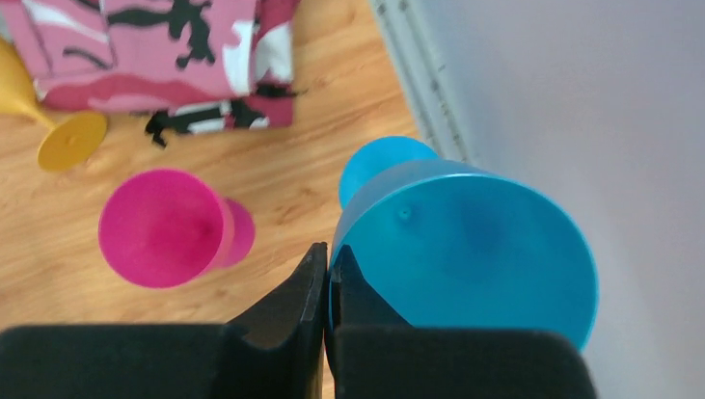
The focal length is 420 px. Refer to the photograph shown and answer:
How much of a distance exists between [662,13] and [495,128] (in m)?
0.22

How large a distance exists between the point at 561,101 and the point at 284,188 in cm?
27.9

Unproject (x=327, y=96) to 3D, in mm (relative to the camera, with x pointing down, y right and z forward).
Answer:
(-116, -28, 467)

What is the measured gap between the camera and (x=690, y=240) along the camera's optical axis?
26.8cm

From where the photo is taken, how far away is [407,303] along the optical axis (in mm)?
169

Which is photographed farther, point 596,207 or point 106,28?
point 106,28

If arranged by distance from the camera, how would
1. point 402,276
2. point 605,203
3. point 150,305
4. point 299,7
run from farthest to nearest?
1. point 299,7
2. point 150,305
3. point 605,203
4. point 402,276

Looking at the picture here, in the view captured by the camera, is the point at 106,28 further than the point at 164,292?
No

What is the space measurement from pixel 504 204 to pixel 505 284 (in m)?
0.03

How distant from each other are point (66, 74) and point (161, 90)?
0.10 m

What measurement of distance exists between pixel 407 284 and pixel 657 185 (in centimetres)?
21.1

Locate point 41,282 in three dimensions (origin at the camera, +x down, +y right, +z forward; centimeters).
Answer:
(8.6, -32.2, 42.3)

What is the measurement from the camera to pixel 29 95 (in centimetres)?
40.0

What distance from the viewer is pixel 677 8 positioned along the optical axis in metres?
0.22

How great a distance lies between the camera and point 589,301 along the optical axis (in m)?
0.12

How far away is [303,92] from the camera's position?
1.524ft

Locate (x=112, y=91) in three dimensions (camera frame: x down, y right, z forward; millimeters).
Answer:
(-107, -236, 402)

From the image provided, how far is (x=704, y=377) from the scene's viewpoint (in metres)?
0.30

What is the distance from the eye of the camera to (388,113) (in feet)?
1.54

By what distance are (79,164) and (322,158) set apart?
26.1 centimetres

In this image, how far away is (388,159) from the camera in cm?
27.5

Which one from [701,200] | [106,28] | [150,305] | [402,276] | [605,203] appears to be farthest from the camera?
[150,305]

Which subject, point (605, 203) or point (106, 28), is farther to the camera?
point (106, 28)
